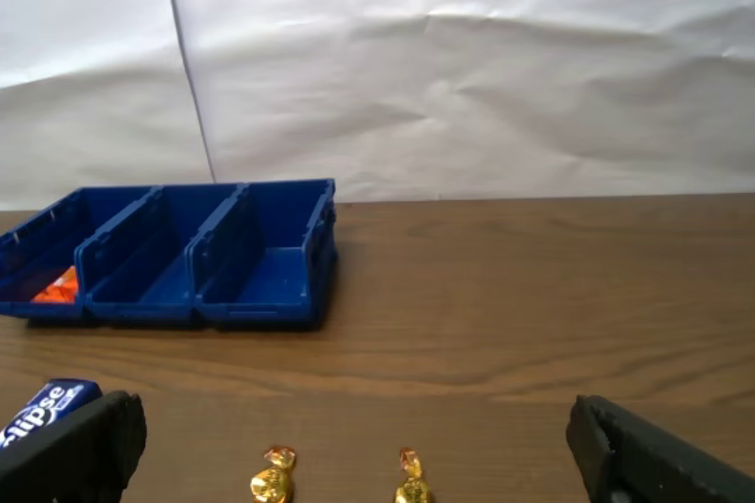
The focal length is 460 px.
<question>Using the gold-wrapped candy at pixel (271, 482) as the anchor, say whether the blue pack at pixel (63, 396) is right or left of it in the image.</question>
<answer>left</answer>
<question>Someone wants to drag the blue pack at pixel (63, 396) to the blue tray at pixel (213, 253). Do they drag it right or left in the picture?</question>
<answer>right</answer>
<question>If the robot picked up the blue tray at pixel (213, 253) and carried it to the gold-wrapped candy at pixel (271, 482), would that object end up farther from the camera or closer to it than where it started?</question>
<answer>closer</answer>
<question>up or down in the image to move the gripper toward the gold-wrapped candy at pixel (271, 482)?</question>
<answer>down</answer>
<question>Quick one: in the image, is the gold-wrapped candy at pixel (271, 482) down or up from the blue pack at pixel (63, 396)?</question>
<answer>down</answer>
